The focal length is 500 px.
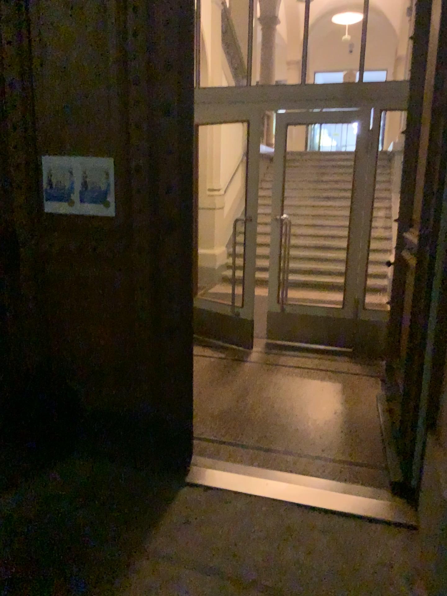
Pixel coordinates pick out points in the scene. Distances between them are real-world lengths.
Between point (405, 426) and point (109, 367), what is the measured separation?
5.36 feet

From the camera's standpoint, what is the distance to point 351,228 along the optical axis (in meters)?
4.58

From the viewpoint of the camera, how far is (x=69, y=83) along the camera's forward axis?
2.56 meters

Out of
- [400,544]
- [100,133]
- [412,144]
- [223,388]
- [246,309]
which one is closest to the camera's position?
[400,544]

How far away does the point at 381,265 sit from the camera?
4629 mm

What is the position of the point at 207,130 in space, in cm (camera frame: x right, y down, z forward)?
(-15, -153, 473)

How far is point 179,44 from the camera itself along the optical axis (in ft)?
7.70

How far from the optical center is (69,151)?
8.62ft

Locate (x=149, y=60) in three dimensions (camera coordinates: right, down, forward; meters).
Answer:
(-0.35, -1.11, 2.39)

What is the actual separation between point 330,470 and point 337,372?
1.59 m

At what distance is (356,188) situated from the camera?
4496mm

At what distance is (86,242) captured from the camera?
2.71 meters

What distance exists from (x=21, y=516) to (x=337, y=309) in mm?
3320

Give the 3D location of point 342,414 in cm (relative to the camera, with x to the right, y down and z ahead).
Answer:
(85, 87, 351)

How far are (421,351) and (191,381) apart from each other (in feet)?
4.29

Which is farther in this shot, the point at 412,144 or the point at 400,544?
the point at 412,144

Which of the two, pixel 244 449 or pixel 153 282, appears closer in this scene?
pixel 153 282

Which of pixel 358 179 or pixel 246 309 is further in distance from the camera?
pixel 246 309

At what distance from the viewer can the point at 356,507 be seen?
2.46 meters

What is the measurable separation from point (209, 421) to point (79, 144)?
1.94m

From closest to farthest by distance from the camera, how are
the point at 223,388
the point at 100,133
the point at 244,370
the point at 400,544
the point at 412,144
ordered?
the point at 400,544 → the point at 100,133 → the point at 412,144 → the point at 223,388 → the point at 244,370

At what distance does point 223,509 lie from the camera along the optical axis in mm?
2445

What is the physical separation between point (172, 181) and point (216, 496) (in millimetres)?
1611
